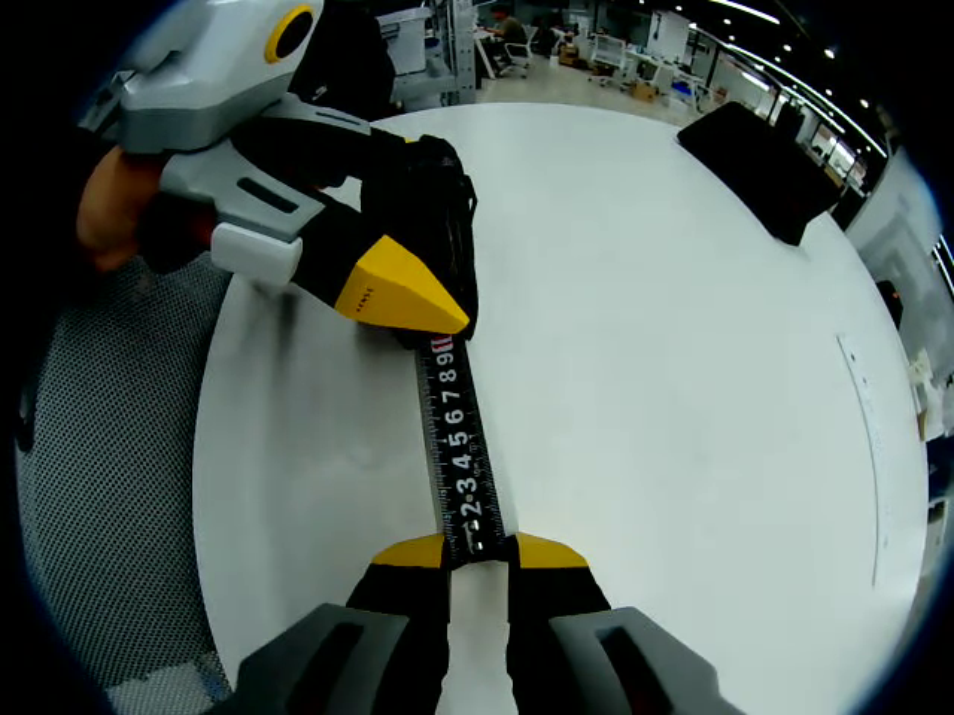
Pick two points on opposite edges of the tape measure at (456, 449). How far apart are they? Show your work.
Physical size ≈ 2.3 cm
Edge pixels: (428, 456), (484, 444)
Size in pixels = √((484 − 428)² + (456 − 444)²) = 57 px
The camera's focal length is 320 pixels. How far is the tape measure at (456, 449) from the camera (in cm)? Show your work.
Distance from the camera = focal length × physical size / size in pixels = 320 × 2.3 / 57 = 12.9 cm
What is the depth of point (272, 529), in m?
0.129
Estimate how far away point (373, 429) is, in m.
0.150
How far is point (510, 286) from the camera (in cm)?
18.1
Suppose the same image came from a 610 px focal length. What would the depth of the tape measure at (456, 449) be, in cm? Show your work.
Distance from the camera = focal length × physical size / size in pixels = 610 × 2.3 / 57 = 24.6 cm
